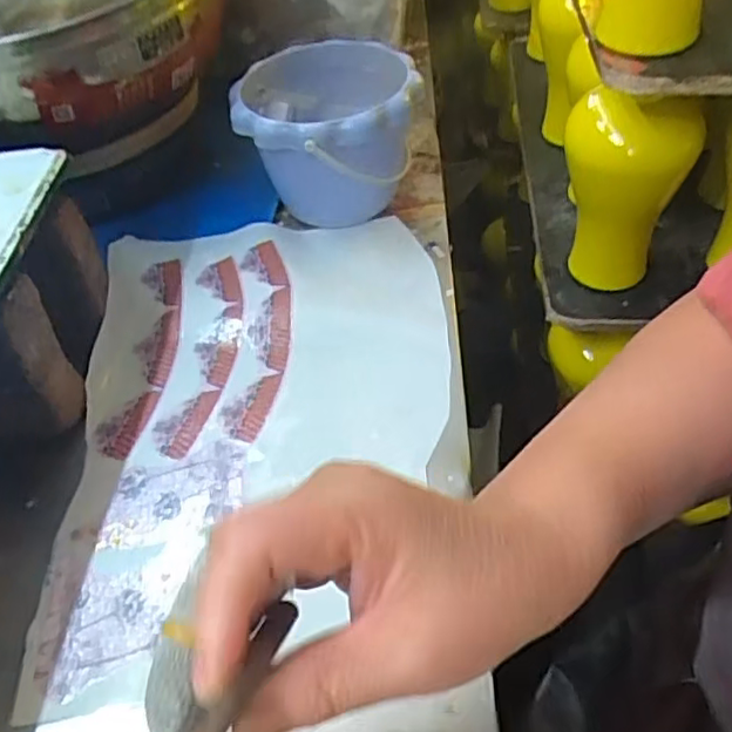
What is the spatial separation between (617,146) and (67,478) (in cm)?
47.5

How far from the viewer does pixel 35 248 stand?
48.2 centimetres

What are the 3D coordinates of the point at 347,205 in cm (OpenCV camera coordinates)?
(-1.6, -13.8, 63.3)

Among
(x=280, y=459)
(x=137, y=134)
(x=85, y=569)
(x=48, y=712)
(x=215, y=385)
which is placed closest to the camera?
(x=48, y=712)

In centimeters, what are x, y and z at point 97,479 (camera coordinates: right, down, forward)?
(-17.9, 7.6, 48.9)

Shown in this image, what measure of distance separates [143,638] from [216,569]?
0.776 ft

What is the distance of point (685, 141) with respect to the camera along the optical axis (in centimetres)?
55.5

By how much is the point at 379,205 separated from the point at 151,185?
0.230 metres

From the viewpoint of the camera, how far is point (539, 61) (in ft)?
3.523

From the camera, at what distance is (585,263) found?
25.95 inches

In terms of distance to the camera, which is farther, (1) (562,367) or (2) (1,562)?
(1) (562,367)

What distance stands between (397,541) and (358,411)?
0.987 feet

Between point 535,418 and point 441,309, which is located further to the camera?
point 535,418

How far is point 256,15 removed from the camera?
820mm

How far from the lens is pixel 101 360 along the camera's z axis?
54.8 cm

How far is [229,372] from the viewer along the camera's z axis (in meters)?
0.548

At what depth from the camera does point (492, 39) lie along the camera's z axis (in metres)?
1.320

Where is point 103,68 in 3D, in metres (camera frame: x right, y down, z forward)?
(-0.196, -0.223, 0.549)

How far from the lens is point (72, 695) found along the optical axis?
1.287ft

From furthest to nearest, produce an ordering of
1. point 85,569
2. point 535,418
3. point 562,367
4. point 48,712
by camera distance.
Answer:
1. point 535,418
2. point 562,367
3. point 85,569
4. point 48,712

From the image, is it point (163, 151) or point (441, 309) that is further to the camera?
point (163, 151)

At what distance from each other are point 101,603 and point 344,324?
0.878 ft

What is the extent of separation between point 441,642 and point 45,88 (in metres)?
0.496
